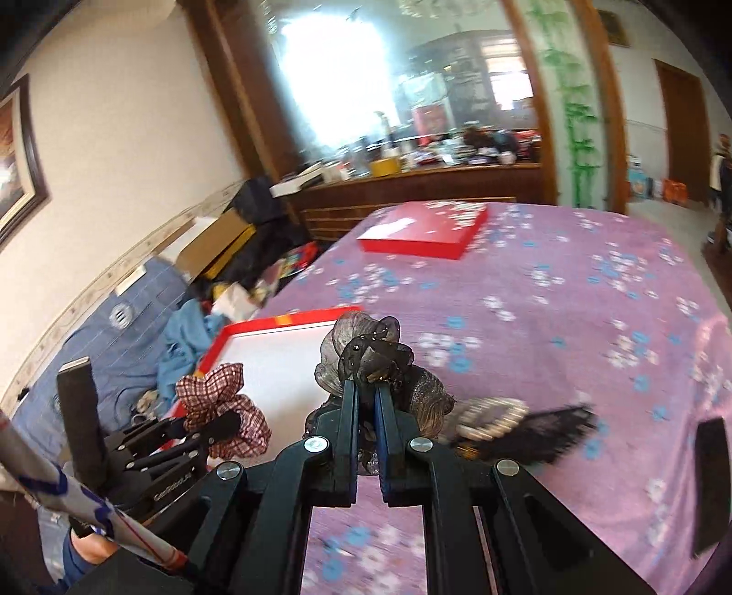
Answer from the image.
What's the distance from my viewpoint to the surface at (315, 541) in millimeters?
Looks like 196 mm.

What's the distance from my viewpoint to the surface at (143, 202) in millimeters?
Looks like 1133 mm.

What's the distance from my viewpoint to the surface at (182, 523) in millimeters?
Looks like 43 mm.

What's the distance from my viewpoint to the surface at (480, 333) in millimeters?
Looks like 345 mm.

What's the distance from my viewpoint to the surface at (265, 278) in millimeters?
Looks like 1203 mm.

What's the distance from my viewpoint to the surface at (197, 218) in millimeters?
Looks like 1349 mm.

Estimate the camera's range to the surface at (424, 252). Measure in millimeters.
Roughly 535 mm from the viewpoint.

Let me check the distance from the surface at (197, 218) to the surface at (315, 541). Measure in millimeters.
That's roughly 1651 mm.

